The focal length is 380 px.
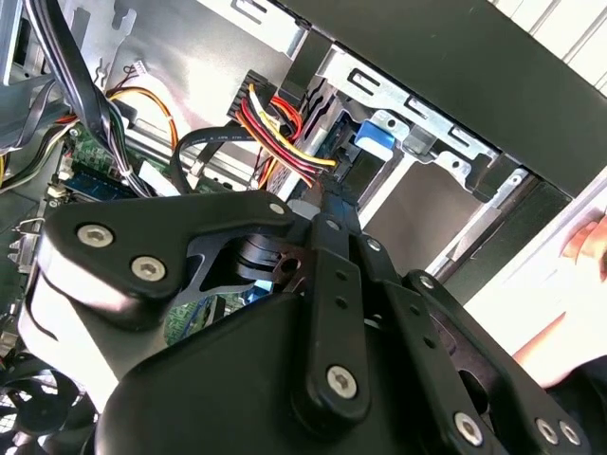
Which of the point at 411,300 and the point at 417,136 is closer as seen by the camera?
the point at 411,300

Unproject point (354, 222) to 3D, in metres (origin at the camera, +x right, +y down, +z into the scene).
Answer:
(0.019, -0.001, 0.134)

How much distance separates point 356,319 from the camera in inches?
3.17

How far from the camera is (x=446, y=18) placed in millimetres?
123

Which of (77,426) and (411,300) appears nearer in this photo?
(411,300)

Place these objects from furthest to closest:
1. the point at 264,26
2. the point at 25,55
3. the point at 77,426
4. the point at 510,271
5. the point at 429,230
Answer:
the point at 510,271 > the point at 77,426 > the point at 25,55 > the point at 429,230 > the point at 264,26

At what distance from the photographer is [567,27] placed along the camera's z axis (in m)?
0.283

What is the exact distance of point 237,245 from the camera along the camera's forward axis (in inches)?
4.32

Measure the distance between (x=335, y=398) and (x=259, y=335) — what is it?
2.1 centimetres

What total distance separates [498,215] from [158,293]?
0.490 ft

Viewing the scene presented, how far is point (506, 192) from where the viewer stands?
0.162 metres

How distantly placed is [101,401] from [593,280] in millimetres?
427

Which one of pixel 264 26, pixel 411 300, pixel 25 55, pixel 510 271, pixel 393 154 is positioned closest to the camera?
pixel 411 300

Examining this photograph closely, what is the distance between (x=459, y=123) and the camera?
0.145 metres

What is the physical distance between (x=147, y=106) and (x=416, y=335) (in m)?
0.289

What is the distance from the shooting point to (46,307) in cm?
7.5

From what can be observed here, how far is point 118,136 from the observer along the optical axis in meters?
0.230

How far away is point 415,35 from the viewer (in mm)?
125

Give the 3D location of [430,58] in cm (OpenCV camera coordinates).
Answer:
(4.4, -5.8, 12.9)

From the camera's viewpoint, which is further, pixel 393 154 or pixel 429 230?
pixel 429 230

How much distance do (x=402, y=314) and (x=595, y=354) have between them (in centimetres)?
54.3

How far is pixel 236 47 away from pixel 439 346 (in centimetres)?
26.9

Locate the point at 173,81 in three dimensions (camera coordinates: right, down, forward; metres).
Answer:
(-0.101, -0.113, 0.293)
